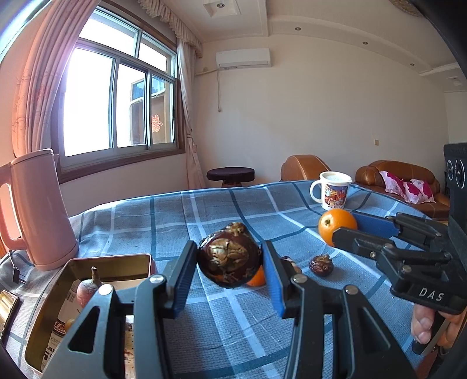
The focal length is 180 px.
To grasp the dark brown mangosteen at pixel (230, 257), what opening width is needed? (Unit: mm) 40 mm
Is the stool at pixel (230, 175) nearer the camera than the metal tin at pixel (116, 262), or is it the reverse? the metal tin
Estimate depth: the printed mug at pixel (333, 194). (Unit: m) 0.430 m
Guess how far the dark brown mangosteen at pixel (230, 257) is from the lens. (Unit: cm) 10.3 cm
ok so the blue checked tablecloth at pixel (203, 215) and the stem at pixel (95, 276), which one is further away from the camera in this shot the blue checked tablecloth
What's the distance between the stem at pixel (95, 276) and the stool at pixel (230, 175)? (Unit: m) 1.980 m
